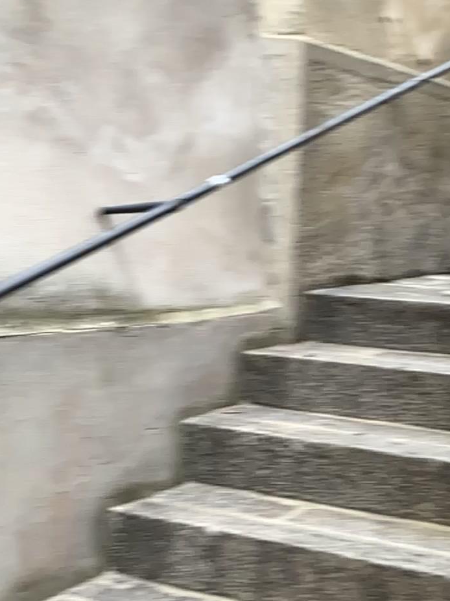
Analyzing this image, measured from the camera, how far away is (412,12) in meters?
4.02

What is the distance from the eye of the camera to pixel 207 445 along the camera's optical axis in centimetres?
269

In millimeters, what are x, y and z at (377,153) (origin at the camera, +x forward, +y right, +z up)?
(3785, 561, 538)

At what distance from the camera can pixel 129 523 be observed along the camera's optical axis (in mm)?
2465

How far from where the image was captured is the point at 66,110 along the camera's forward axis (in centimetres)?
257

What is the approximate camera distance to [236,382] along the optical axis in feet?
9.72

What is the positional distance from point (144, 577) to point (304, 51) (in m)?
1.75

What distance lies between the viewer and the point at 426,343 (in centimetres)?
292

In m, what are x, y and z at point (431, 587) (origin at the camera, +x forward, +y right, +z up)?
(2.07, 0.42, -0.59)

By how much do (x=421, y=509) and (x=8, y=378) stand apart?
982 mm

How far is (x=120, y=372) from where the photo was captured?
2614mm

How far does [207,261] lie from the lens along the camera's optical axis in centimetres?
300

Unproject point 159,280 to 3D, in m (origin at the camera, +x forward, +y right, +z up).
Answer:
(2.80, -0.18, 0.05)

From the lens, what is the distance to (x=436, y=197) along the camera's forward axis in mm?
4298
